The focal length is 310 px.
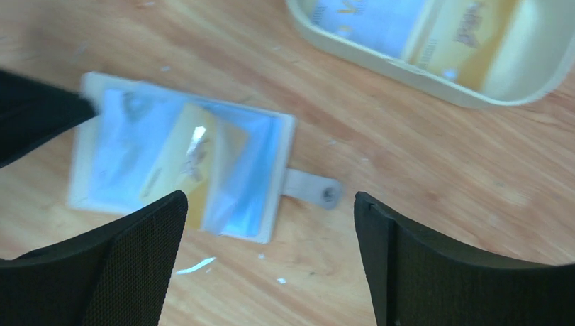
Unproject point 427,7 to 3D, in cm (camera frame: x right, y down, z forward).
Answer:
(10.4, -11.5, 22.4)

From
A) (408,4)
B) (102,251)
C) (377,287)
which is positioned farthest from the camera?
(408,4)

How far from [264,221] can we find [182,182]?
7.1cm

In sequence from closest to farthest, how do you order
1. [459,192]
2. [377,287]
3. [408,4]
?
[377,287] < [408,4] < [459,192]

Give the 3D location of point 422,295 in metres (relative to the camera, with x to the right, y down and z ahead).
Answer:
(0.035, 0.034, 0.078)

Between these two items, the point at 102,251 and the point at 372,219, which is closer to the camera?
the point at 102,251

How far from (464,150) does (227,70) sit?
0.197 metres

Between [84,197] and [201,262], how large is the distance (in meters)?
0.105

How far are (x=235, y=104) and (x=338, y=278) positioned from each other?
0.164 meters

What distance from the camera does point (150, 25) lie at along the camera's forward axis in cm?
23.4

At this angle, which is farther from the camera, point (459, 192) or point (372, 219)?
point (459, 192)

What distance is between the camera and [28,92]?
182 millimetres

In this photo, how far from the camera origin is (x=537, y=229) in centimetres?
24.8

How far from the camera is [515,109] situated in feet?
0.786

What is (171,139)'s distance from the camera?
23.3 centimetres

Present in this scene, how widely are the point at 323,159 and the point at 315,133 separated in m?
0.022

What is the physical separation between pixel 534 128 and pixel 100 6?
13.95 inches

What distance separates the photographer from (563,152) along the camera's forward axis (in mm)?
243

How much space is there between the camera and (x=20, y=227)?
249 millimetres

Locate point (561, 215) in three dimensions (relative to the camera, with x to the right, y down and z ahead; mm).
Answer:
(220, 42, 247)

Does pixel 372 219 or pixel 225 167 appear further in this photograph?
pixel 225 167

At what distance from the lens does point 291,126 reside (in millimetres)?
240

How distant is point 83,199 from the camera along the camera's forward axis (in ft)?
0.767
